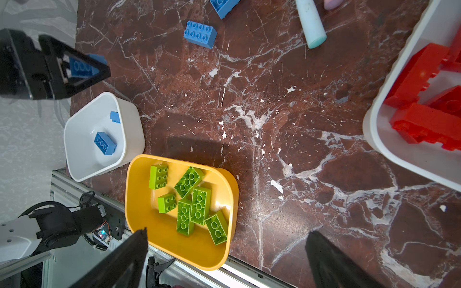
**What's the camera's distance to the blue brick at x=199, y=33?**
325 millimetres

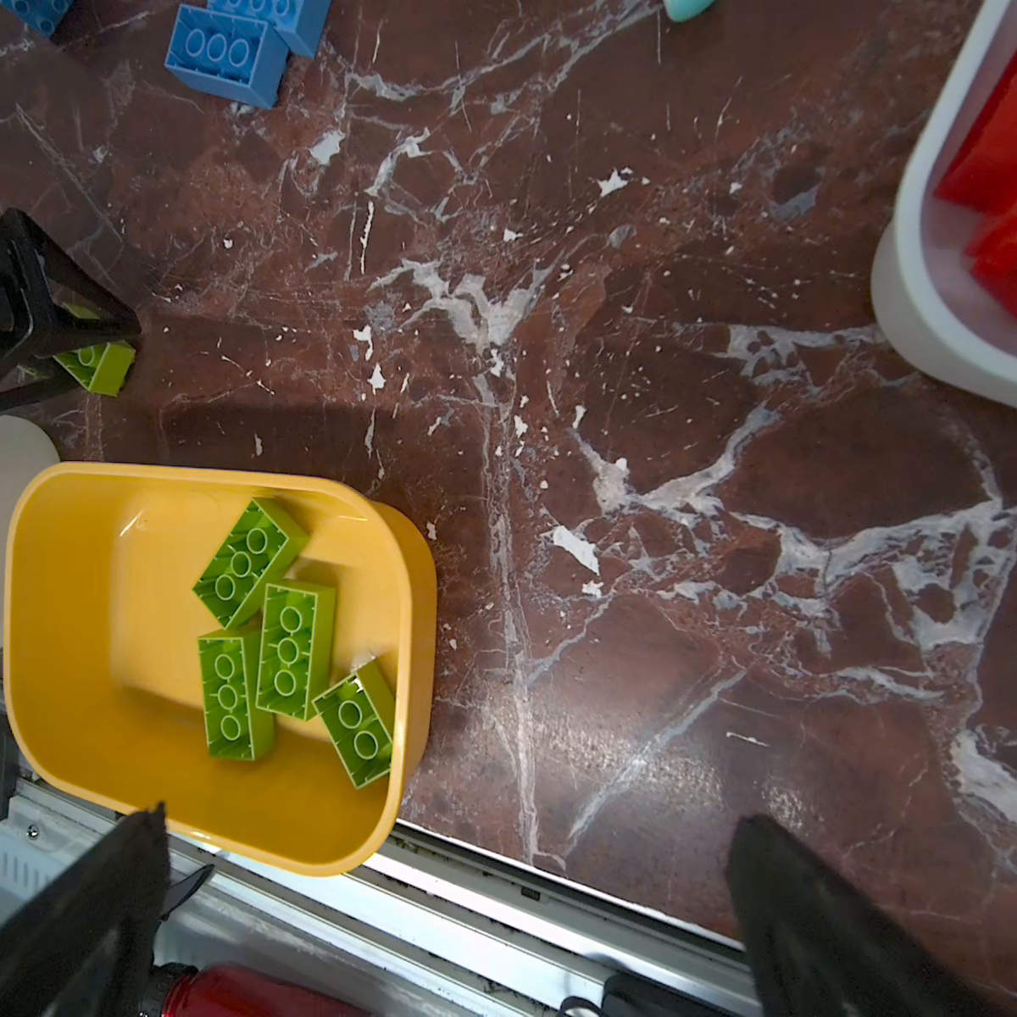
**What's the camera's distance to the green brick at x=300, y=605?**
299 millimetres

